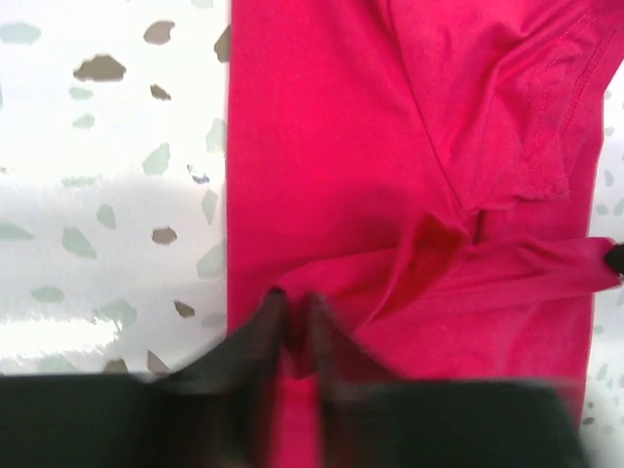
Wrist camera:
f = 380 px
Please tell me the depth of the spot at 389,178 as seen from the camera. 19.3 cm
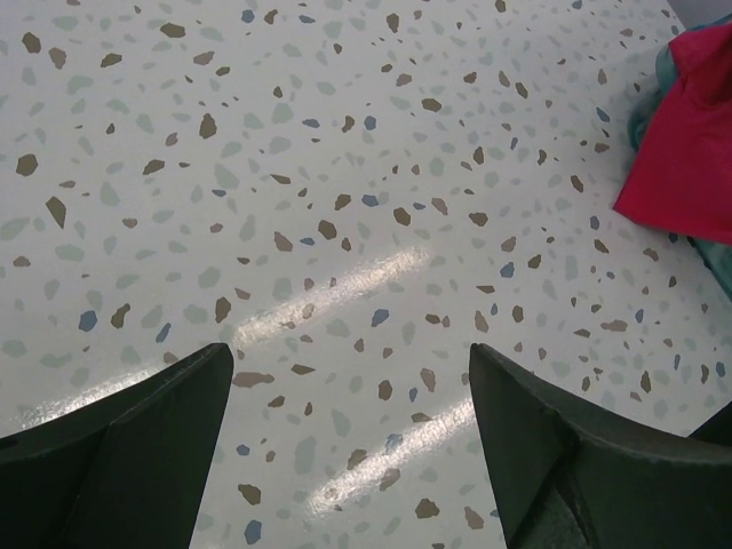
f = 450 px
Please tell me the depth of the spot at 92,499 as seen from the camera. 7.3 cm
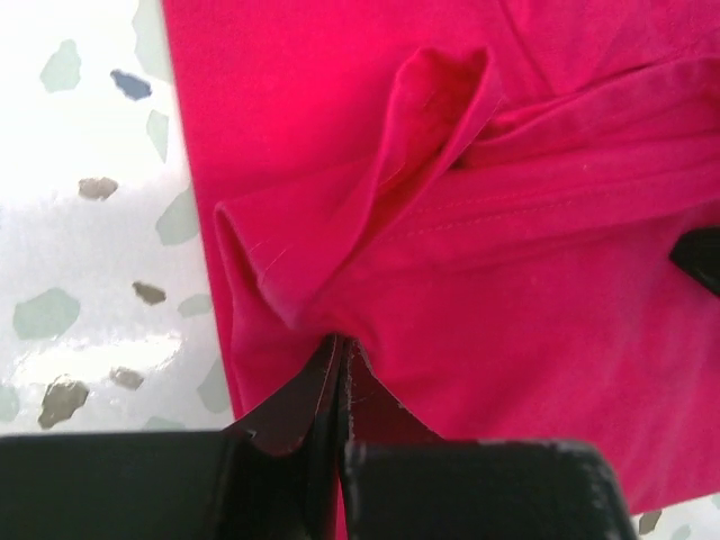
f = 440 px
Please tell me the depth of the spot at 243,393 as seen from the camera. 14.9 cm
